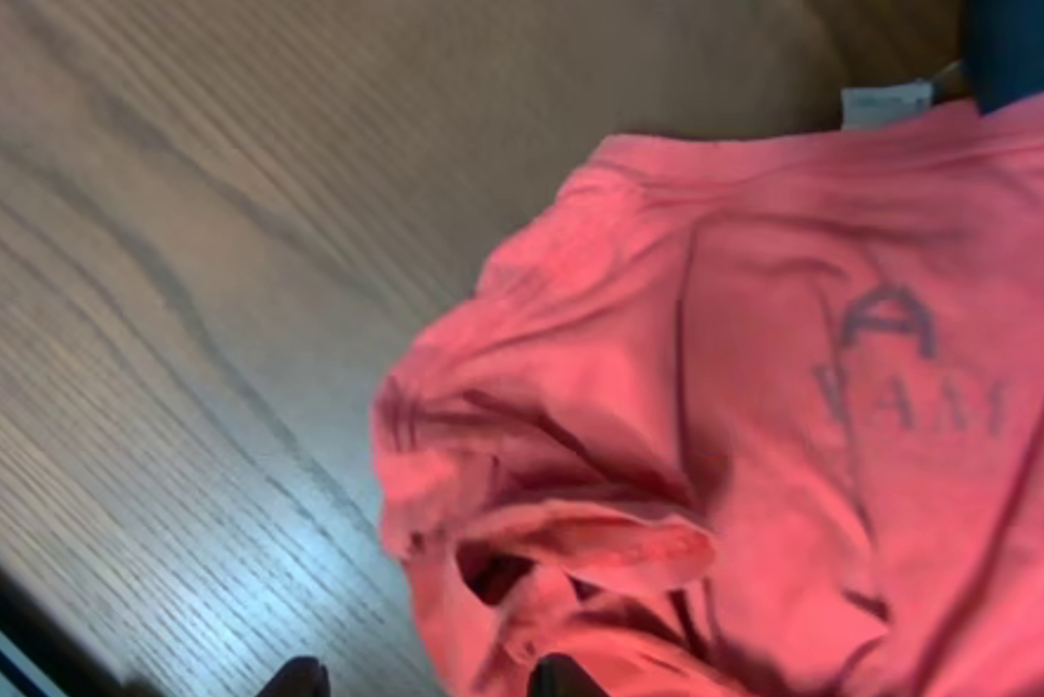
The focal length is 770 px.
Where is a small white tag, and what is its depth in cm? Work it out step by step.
Pixel: (884, 105)
Edge pixels: (845, 110), (931, 100)
Apparent size = √((931 - 845)² + (110 - 100)²) = 87 px
True size ≈ 3.2 cm
Depth = focal length × true size / apparent size = 770 × 3.2 / 87 = 28.3 cm
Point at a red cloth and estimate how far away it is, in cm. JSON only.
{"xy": [780, 424], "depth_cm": 31.0}
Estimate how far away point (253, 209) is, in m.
0.318
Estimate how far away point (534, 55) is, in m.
0.304
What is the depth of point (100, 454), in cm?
32.9
